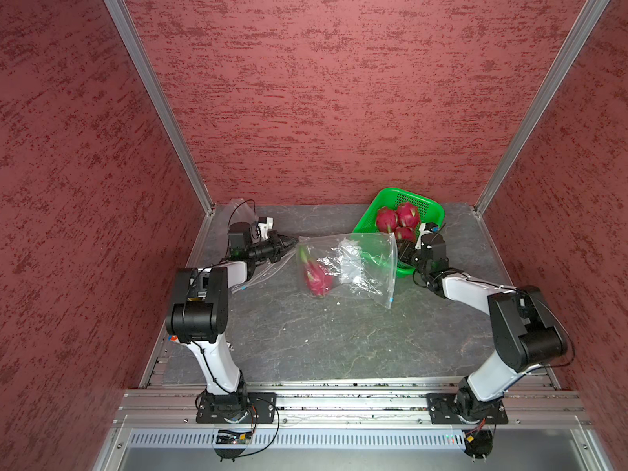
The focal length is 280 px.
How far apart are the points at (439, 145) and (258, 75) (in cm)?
65.2
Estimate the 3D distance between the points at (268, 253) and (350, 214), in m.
0.47
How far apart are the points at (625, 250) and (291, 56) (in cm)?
97.0
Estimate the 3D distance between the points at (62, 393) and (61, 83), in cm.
64.4
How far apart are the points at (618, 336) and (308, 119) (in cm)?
101.9
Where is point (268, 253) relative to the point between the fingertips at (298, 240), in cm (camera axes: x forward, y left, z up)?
-7.6, 8.0, -3.9
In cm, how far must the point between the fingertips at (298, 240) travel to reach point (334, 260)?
15.0
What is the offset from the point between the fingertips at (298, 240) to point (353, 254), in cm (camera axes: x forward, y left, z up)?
-8.2, -17.5, -4.2
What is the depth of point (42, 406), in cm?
55.2
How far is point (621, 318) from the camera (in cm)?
66.4
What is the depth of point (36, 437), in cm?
54.4
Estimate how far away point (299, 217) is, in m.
1.21
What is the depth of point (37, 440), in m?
0.55
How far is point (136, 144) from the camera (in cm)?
81.8
